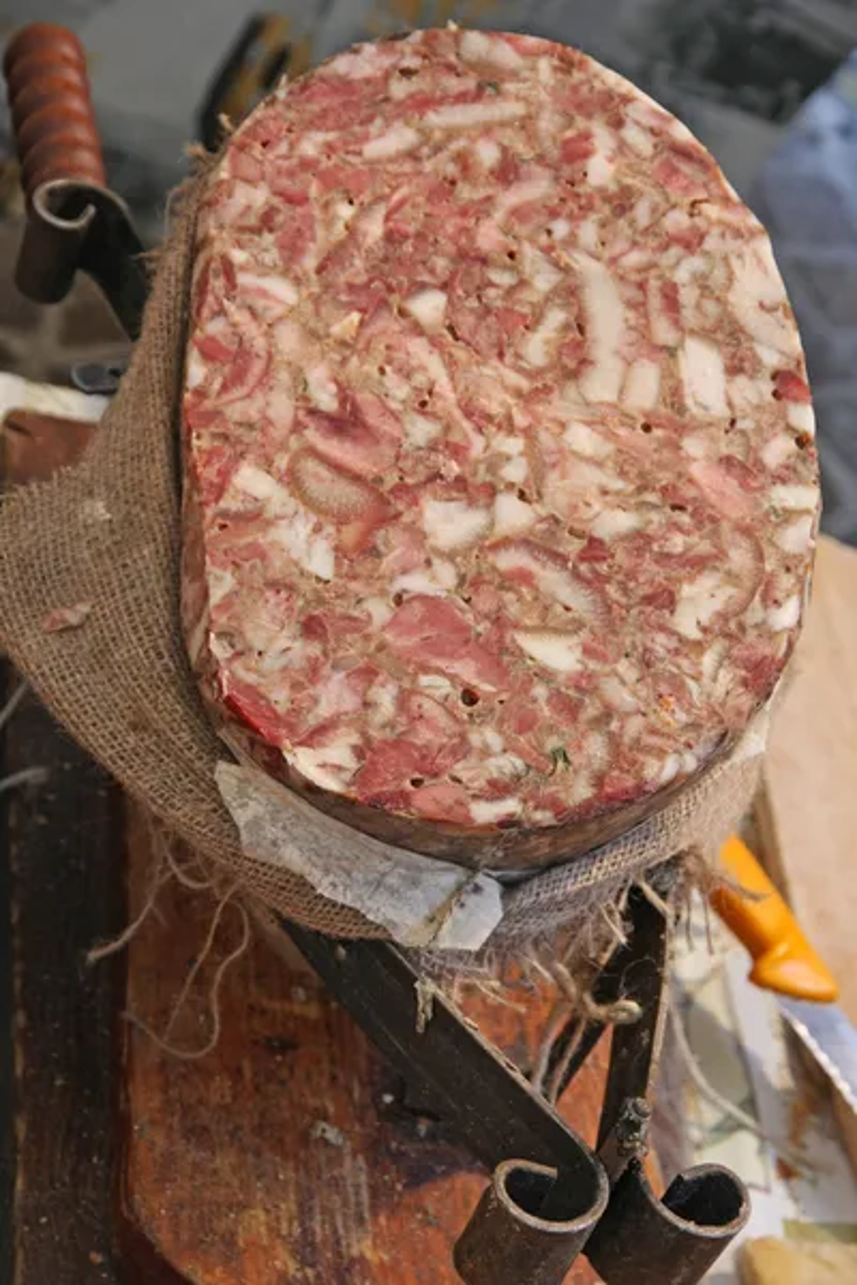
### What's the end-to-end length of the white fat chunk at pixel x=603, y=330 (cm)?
4.7 cm.

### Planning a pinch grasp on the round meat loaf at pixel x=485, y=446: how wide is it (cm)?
19.9 cm.

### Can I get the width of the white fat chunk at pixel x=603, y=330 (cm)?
1.1 cm.

